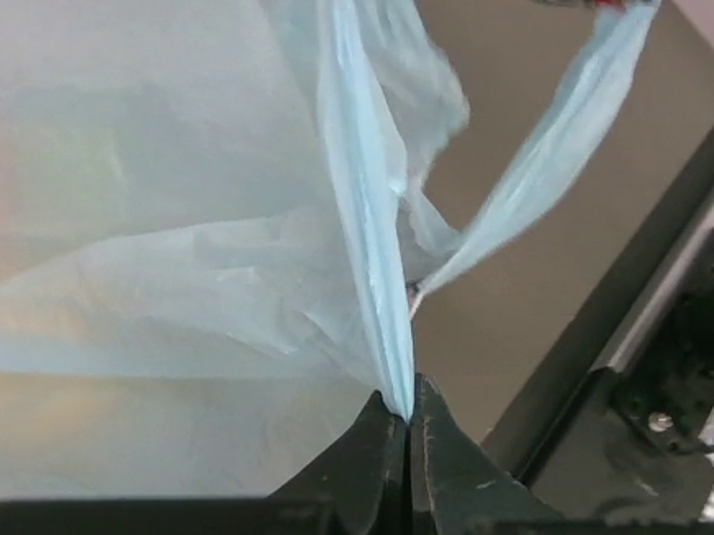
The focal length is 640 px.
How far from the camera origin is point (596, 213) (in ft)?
1.49

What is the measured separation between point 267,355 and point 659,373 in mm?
267

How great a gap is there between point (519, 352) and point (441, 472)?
1.062 ft

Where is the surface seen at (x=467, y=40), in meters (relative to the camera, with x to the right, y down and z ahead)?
(0.078, -0.159, 0.454)

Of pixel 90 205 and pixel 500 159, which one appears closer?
pixel 90 205

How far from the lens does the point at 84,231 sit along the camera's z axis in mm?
322

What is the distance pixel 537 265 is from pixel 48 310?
0.951 ft

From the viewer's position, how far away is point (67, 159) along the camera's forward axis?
33.1 cm

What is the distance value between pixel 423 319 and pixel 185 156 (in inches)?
6.31

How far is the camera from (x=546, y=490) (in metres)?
0.37

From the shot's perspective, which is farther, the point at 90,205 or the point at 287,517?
the point at 90,205

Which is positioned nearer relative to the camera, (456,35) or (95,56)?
(95,56)

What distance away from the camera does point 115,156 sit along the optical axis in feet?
1.11

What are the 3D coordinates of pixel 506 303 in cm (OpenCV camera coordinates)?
(9.7, 2.3, 40.6)

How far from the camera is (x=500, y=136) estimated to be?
0.44 m

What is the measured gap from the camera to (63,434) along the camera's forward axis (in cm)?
29.9

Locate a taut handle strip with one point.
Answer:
(552, 144)

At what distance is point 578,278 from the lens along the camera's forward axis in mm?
433
